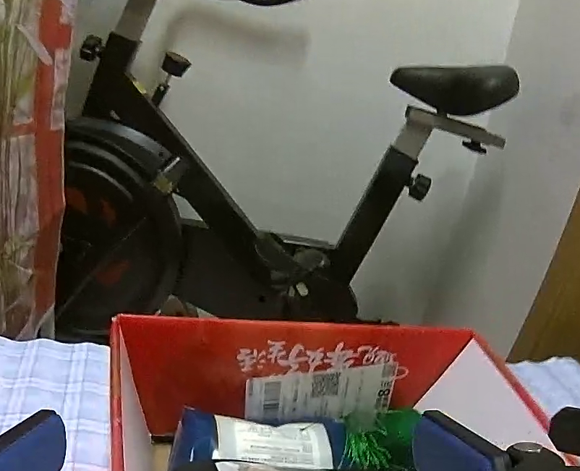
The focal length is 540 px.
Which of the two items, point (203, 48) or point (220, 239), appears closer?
point (220, 239)

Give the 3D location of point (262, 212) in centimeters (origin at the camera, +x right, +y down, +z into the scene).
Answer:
(-7.0, -5.9, 136.3)

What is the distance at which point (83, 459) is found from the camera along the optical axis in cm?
38.1

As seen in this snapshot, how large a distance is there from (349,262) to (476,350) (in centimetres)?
66.6

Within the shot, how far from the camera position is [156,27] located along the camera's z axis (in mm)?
1219

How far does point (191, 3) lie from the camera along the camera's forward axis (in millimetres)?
1197

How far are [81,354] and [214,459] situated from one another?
230 mm

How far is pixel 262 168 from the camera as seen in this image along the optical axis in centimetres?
132.4

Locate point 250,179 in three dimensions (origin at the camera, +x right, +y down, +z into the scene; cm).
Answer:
(-9.6, -13.8, 133.3)

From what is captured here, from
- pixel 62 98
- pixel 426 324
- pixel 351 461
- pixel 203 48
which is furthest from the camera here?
pixel 426 324

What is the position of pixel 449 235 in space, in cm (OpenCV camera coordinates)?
(41.9, -0.5, 137.8)

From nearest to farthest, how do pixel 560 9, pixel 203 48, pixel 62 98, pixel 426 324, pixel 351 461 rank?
pixel 351 461 → pixel 62 98 → pixel 560 9 → pixel 203 48 → pixel 426 324

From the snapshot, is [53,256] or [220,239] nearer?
[53,256]

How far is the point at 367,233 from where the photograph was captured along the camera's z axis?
108.0 centimetres

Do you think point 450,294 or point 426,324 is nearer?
point 450,294

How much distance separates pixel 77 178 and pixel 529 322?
903 millimetres

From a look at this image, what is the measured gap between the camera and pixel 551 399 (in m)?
0.609

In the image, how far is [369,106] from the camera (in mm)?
1271

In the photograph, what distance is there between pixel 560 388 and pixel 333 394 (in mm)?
391

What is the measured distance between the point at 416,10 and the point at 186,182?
67.9cm

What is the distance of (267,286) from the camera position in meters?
1.106

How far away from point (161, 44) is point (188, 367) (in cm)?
104.3

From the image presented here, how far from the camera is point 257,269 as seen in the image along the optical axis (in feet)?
3.574
